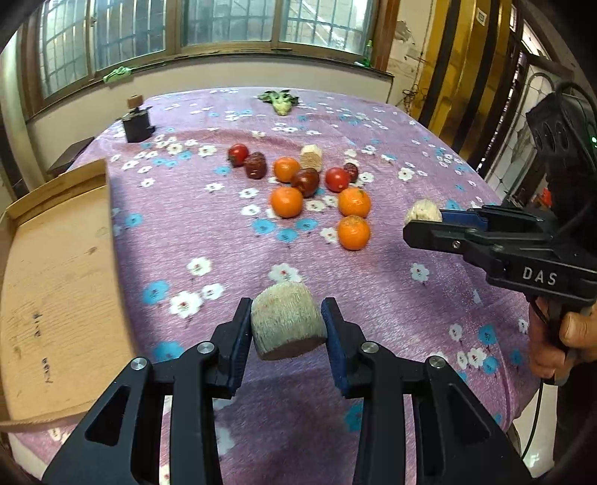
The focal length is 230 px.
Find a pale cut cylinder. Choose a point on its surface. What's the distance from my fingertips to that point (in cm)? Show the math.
Where the fingertips would meet: pixel (286, 304), depth ~ 13.1 cm
Pale cut cylinder: pixel (287, 322), depth ~ 9.5 cm
Forward = object depth - fingertip depth = 9.5 - 13.1 = -3.6 cm
Right of the fingertips ~ 0.0 cm
Down from the fingertips ~ -0.2 cm
Distance = sqrt(forward**2 + right**2 + down**2) = sqrt((-3.6)**2 + 0.0**2 + (-0.2)**2) = 3.6 cm
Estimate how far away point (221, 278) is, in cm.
17.8
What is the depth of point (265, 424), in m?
0.108
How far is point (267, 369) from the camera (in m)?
0.134
